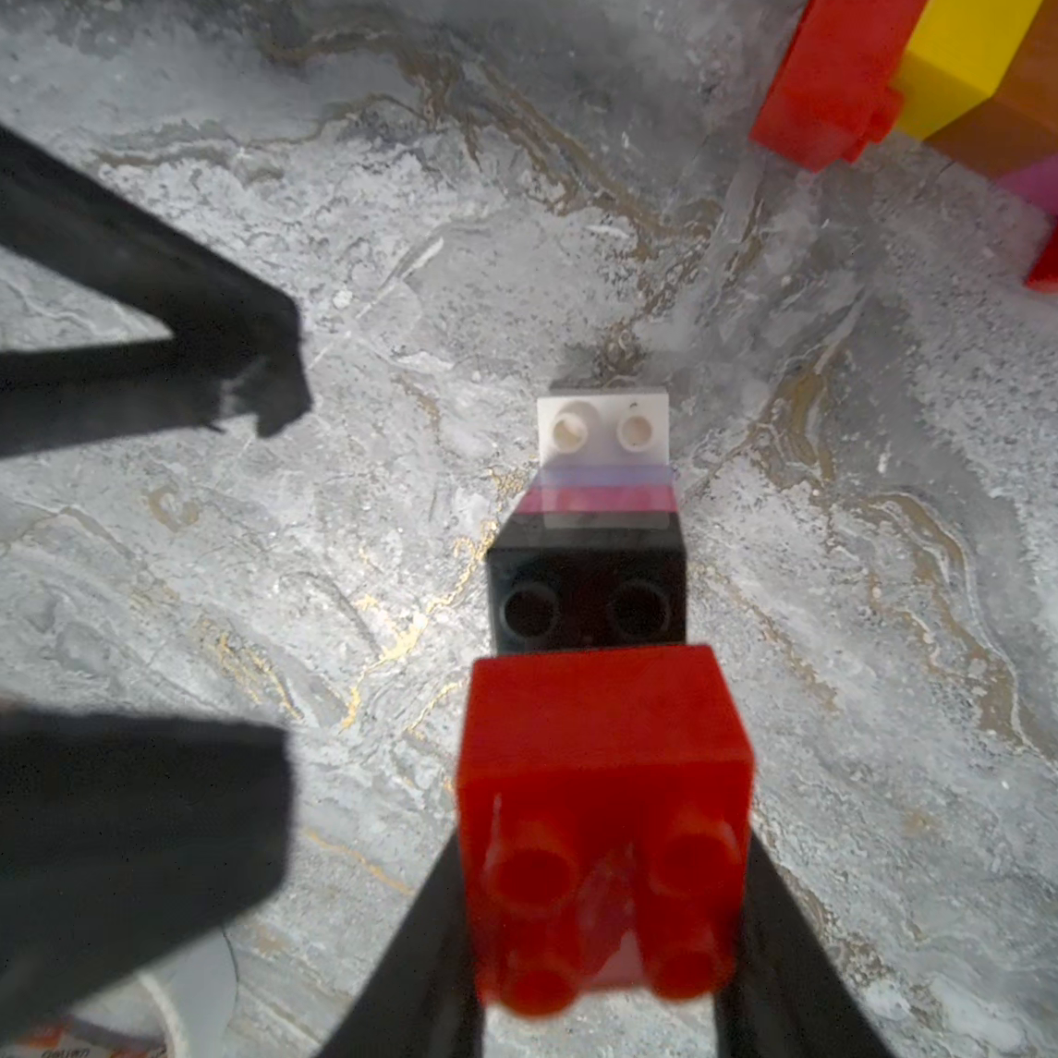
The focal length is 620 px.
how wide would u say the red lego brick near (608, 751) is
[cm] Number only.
3.3
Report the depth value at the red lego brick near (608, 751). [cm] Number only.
7.2
